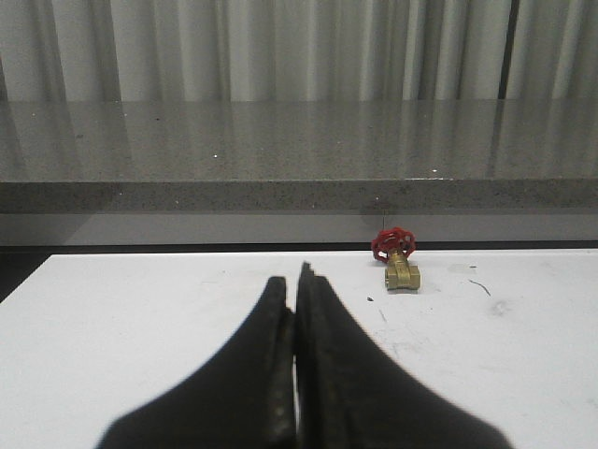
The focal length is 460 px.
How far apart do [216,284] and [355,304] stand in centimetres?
15.6

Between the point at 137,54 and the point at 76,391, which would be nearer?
the point at 76,391

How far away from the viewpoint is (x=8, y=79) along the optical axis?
104.5 centimetres

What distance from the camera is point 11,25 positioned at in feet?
3.303

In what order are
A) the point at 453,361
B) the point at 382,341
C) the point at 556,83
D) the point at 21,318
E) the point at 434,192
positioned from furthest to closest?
the point at 556,83 → the point at 434,192 → the point at 21,318 → the point at 382,341 → the point at 453,361

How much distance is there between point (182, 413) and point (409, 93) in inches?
40.72

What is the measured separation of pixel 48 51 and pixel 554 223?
1.081 m

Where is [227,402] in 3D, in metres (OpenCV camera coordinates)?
(-0.010, 0.028, 0.064)

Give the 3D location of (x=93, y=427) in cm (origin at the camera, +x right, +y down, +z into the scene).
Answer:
(-14.7, 16.0, 33.1)

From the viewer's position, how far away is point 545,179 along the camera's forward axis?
551mm

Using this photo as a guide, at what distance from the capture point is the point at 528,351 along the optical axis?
0.405 metres

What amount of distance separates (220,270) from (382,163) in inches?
10.20

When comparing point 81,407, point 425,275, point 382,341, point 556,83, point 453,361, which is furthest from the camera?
point 556,83

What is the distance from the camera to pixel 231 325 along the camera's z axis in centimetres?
44.4

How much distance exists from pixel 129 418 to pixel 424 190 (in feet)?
1.750

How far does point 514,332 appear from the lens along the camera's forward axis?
42.9 cm

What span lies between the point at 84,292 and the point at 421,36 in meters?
0.830

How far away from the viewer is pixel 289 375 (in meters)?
0.084

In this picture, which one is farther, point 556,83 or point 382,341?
point 556,83

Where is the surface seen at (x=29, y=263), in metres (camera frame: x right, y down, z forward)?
(-0.334, 0.073, 0.570)

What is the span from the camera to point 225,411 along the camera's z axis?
0.203ft

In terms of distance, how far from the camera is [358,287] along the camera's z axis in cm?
50.4

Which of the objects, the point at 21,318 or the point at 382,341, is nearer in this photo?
the point at 382,341
